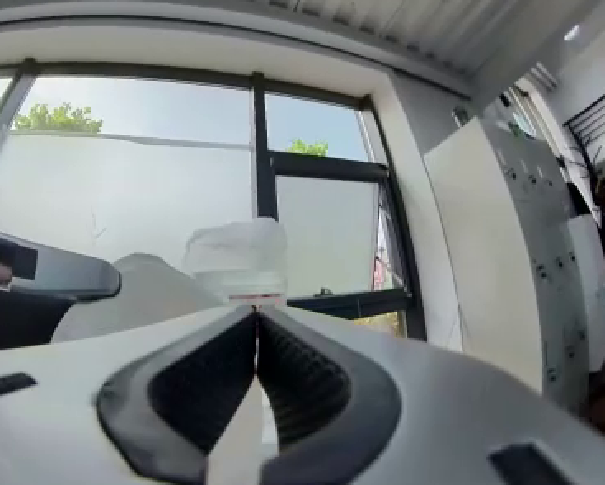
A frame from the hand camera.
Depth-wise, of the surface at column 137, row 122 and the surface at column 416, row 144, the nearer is the surface at column 137, row 122.
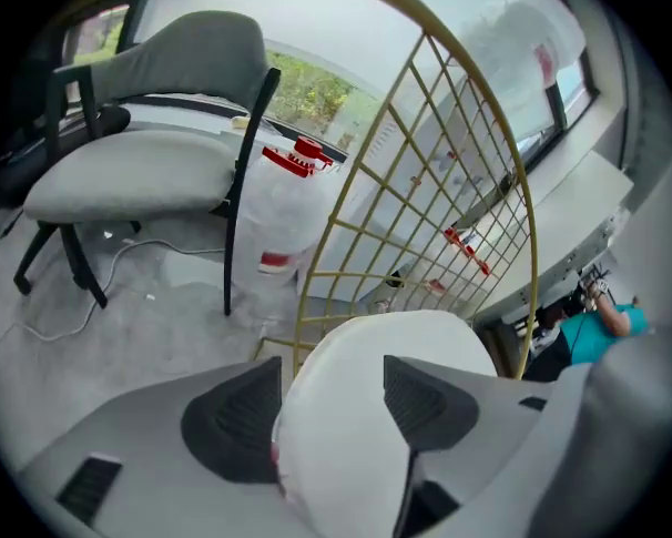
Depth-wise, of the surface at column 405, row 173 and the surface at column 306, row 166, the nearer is the surface at column 405, row 173.
